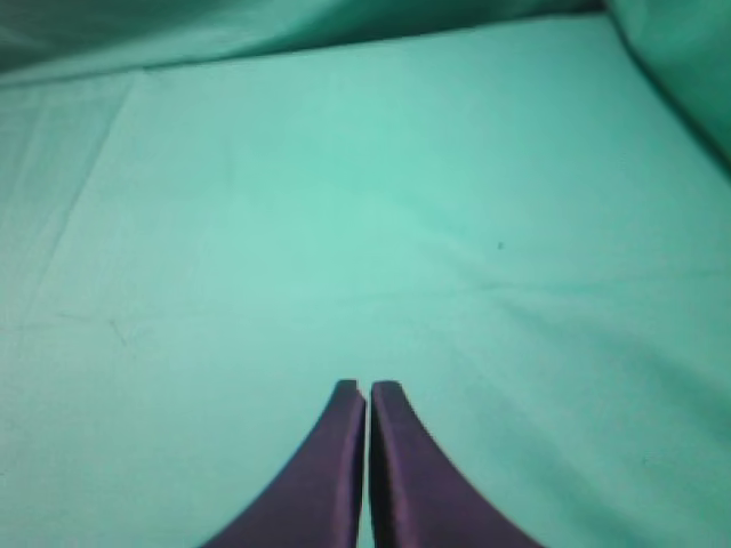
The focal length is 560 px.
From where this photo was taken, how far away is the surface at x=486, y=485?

around 12.2 inches

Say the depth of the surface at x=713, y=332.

around 13.6 inches

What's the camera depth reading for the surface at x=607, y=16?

around 22.3 inches

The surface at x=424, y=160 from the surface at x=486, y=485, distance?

around 10.6 inches

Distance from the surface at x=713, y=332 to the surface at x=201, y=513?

around 12.7 inches

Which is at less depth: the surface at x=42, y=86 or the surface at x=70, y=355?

the surface at x=70, y=355

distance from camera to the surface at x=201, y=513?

around 12.7 inches

